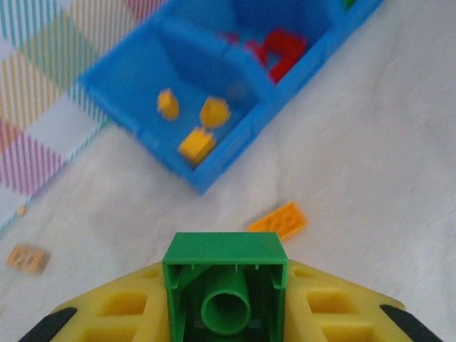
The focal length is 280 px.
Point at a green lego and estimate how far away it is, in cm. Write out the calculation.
Pixel: (225, 278)
Edges: (166, 287), (286, 287)
Span in pixels = 286 - 166 = 120 px
Actual span ≈ 3.1 cm
Depth = focal length · actual span / span in pixels = 280 · 3.1 / 120 = 7.2 cm
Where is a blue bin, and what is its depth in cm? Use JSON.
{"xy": [176, 51], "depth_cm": 43.0}
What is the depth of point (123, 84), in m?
0.444
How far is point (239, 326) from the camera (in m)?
0.076
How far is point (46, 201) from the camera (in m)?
0.461
